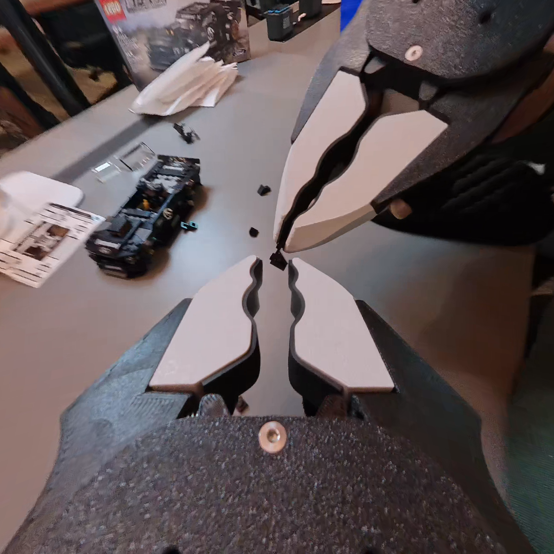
Operator: What's the depth of the spot at (328,385) in this frame?
A. 24 cm
B. 6 cm
C. 12 cm
Robot: B. 6 cm
Operator: What's the depth of the spot at (164,61) in this frame?
A. 48 cm
B. 90 cm
C. 26 cm
Robot: A. 48 cm
Operator: What's the depth of the spot at (256,226) in this frame?
A. 13 cm
B. 27 cm
C. 7 cm
Robot: B. 27 cm
Operator: What's the depth of the spot at (117,285) in this frame?
A. 14 cm
B. 44 cm
C. 80 cm
D. 24 cm
Robot: D. 24 cm
